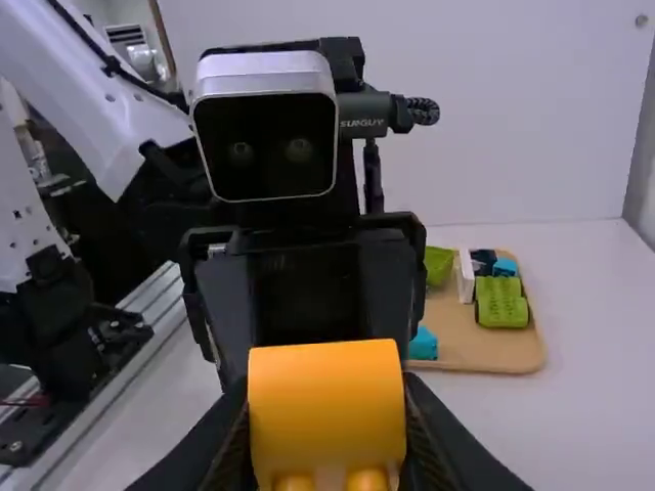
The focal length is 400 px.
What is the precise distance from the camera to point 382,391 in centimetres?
8.1

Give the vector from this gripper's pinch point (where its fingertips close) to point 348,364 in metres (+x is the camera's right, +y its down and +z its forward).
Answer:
(0.003, -0.011, -0.012)

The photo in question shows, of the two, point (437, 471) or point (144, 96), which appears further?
point (144, 96)

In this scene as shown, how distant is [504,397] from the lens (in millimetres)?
404

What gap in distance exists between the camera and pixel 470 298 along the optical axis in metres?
0.542

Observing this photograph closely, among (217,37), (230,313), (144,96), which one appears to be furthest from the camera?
(217,37)

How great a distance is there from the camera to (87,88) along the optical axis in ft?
0.772

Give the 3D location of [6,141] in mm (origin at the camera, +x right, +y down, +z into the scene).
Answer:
(-266, -90, 328)

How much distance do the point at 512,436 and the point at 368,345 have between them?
35.4 centimetres

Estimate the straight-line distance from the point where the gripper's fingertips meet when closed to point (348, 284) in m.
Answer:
0.056

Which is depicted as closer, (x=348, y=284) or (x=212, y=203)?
(x=348, y=284)

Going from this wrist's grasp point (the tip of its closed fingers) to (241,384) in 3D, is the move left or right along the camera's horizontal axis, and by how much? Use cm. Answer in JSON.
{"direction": "left", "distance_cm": 1.9}

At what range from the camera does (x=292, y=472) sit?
8.2 cm

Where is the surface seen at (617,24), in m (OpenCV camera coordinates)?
(0.413, -0.324, 0.569)

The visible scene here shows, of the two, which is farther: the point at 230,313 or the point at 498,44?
the point at 498,44

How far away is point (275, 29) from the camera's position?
684mm

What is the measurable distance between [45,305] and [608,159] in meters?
0.806

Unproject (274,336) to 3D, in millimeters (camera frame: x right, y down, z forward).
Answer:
(-18, 29, 135)

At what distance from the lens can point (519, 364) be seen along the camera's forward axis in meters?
0.436

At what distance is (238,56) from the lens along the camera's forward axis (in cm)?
11.5

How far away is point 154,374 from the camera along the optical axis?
1.693ft

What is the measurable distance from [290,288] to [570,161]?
2.265 ft

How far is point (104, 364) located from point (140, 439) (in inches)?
4.08

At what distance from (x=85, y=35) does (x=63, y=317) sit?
0.914 feet

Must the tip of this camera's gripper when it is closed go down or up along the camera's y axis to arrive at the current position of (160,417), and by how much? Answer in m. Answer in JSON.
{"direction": "down", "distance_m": 0.154}

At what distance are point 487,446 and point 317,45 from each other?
1.203 feet

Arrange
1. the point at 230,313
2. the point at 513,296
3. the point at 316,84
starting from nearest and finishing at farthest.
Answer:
the point at 316,84, the point at 230,313, the point at 513,296
